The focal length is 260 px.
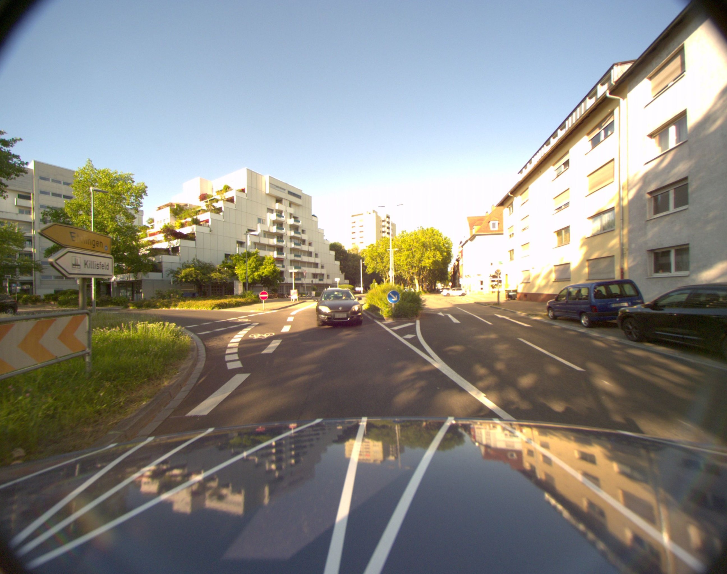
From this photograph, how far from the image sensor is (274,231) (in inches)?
2186

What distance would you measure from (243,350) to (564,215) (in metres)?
23.4

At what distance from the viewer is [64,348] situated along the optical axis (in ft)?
11.1

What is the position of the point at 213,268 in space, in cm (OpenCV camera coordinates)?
(-2296, -330, 3856)

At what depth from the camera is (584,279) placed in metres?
17.1

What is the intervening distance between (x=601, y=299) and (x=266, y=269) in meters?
41.8

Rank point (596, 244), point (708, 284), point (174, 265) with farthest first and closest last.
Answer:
point (174, 265)
point (596, 244)
point (708, 284)

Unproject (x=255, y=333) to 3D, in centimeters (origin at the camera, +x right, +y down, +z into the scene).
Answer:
(-397, 160, 925)

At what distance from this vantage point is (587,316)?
9833 millimetres

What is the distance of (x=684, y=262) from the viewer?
1113 centimetres

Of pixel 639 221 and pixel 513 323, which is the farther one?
pixel 639 221

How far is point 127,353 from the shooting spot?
526 centimetres

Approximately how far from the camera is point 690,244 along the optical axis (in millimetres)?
10291

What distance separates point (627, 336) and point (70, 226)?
1791 inches

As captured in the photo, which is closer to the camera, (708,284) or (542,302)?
(708,284)

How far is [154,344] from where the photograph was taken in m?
5.94

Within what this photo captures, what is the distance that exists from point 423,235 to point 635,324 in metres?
48.0

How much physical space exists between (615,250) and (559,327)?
763cm

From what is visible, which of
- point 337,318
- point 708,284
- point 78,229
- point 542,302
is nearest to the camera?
point 337,318

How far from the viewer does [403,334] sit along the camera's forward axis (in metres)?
8.40

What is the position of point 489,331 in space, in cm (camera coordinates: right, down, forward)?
(456, 154, 936)

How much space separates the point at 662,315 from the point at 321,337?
9.09m

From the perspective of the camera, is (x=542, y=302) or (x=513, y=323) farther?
(x=542, y=302)
